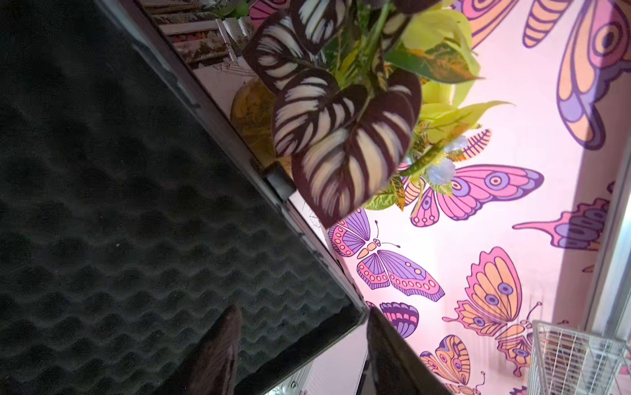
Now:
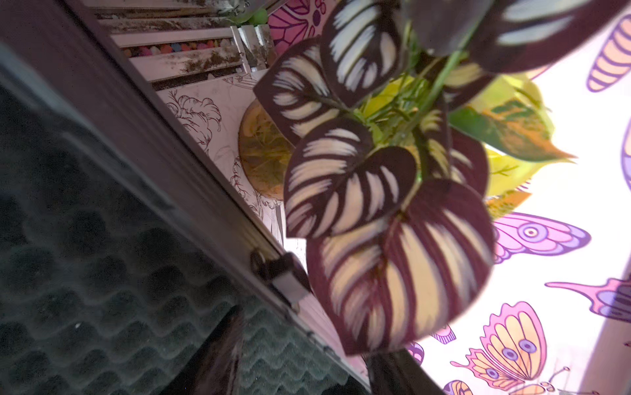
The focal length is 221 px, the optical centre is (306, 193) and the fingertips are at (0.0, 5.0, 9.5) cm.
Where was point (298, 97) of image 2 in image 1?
[278, 59]
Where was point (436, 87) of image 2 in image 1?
[376, 33]
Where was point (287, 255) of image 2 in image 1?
[275, 162]
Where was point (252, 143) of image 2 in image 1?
[244, 124]
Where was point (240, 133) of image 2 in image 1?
[232, 115]
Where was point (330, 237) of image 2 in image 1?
[308, 150]
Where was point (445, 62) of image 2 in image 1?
[381, 12]
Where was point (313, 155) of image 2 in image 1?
[292, 99]
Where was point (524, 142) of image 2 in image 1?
[449, 72]
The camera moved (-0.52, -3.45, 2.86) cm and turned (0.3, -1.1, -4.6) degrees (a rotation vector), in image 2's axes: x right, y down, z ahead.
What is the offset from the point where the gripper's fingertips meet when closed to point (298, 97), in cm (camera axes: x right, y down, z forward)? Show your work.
Match in image 1: (278, 59)
Lens distortion: small, but non-square pixels can throw off triangulation
Depth by eye ≈ 10.6 cm
Right of the camera ≈ -0.4 cm
Down from the camera ≈ -4.3 cm
Offset = (right, down, depth) - fingertips = (-0.4, -4.3, 10.6) - (0.0, 5.0, 9.5) = (-0.4, -9.3, 1.1) cm
Would closing now pinch that exact spot? no
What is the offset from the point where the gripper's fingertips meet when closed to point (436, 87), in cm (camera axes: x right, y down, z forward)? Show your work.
Match in image 1: (376, 33)
Lens distortion: small, but non-square pixels can throw off triangulation
Depth by eye ≈ 7.9 cm
Right of the camera ≈ 4.7 cm
Down from the camera ≈ -3.5 cm
Offset = (right, down, depth) - fingertips = (4.7, -3.5, 7.9) - (0.0, 5.0, 9.5) = (4.7, -8.5, -1.6) cm
Would closing now pinch that exact spot? no
